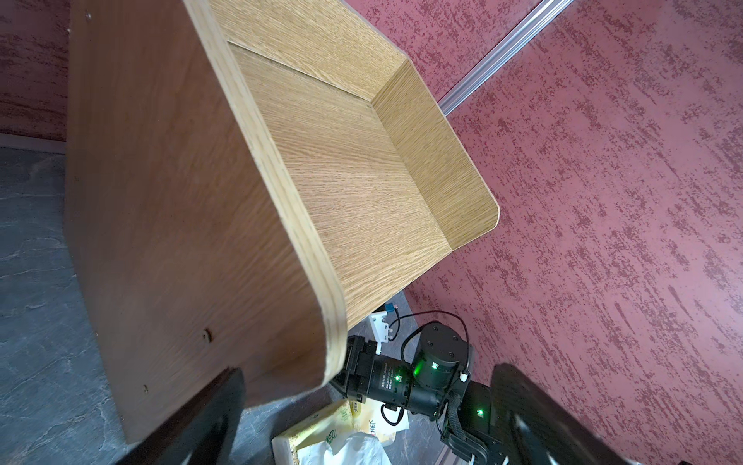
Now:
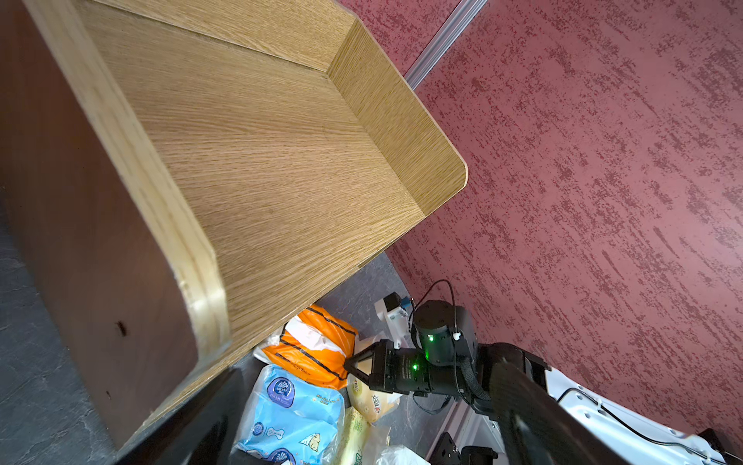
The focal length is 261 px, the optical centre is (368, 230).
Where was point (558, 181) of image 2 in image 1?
[576, 228]
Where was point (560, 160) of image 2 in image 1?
[579, 207]
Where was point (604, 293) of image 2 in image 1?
[614, 344]
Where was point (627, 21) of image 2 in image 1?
[655, 87]
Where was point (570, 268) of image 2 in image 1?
[580, 315]
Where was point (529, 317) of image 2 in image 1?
[535, 359]
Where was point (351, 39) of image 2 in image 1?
[400, 76]
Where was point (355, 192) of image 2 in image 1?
[393, 220]
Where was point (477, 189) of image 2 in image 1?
hidden
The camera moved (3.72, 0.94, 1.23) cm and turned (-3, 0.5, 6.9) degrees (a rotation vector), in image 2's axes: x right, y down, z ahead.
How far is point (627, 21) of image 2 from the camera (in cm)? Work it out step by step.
In image 1: (655, 87)
Lens distortion: small, but non-square pixels can throw off triangulation
Depth by eye ≈ 49.0 cm
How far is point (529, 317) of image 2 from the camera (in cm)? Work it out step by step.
In image 1: (535, 359)
Lens distortion: small, but non-square pixels can throw off triangulation
Depth by eye ≈ 66.2 cm
